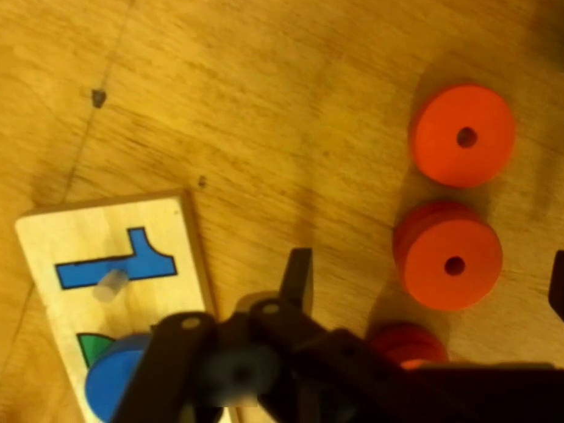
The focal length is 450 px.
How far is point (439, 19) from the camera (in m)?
0.150
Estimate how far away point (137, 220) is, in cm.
14.9
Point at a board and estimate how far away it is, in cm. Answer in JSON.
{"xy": [130, 234], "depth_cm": 15.0}
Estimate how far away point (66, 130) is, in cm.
15.0
